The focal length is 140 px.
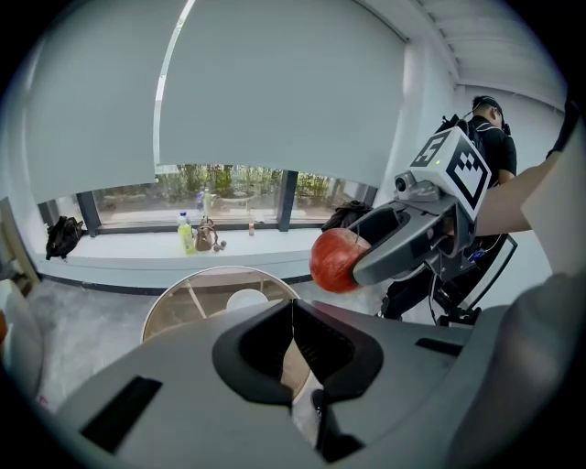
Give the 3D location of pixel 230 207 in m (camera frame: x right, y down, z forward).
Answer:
(-0.541, -0.226, 1.101)

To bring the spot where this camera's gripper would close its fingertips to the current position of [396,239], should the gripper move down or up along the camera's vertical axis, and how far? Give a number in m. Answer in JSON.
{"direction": "up", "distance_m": 0.049}

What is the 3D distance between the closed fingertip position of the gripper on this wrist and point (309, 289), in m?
1.203

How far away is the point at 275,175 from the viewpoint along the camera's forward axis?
42.28 inches

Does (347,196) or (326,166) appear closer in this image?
(326,166)

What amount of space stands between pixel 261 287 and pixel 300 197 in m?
0.901

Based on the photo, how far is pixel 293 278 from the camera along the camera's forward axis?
3.905 feet

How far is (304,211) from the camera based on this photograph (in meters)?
1.350

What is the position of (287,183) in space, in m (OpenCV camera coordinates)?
(-0.046, -0.380, 1.002)

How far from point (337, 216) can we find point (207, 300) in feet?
4.021

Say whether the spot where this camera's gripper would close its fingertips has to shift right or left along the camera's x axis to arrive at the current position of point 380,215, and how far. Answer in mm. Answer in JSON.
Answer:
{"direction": "right", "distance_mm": 114}

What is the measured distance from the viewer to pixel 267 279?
648 mm

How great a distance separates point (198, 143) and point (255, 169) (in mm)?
457

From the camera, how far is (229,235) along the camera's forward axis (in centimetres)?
99.7

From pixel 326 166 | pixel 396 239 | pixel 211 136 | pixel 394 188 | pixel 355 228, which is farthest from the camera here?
pixel 394 188

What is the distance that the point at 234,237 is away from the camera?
0.994 m

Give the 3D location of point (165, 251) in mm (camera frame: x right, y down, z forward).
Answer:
(-840, 113, 707)

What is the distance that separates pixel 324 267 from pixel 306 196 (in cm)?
120.7

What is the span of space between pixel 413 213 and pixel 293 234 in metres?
1.090

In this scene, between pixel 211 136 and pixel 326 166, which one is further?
pixel 326 166

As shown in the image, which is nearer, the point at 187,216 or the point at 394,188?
the point at 187,216

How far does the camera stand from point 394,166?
1132mm

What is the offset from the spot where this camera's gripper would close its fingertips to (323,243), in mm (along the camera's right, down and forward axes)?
(24, -44, 36)

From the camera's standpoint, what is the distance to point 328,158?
0.947 meters

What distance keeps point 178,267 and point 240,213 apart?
64.7 centimetres

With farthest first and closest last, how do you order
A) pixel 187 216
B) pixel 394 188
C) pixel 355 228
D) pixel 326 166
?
pixel 394 188 → pixel 326 166 → pixel 187 216 → pixel 355 228

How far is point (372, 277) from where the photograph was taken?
0.108m
